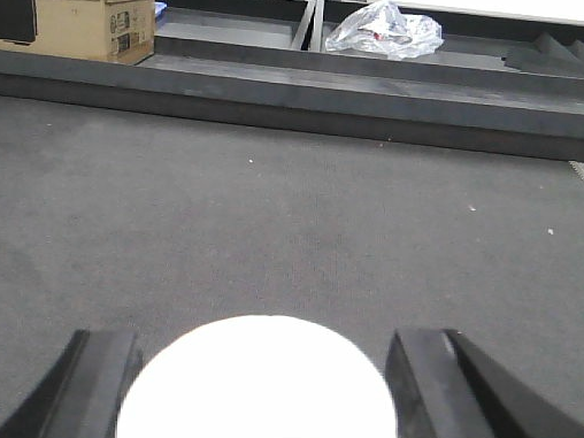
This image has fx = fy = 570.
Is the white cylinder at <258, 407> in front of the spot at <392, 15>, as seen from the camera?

Yes

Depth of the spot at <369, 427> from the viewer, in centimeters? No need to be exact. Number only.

10

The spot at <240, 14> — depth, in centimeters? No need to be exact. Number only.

189

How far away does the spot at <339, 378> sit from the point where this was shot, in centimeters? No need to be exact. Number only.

12

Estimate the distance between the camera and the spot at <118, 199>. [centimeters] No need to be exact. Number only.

71

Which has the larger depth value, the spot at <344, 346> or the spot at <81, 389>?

spot at <344, 346>

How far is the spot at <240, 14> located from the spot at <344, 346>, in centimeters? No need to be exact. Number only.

190

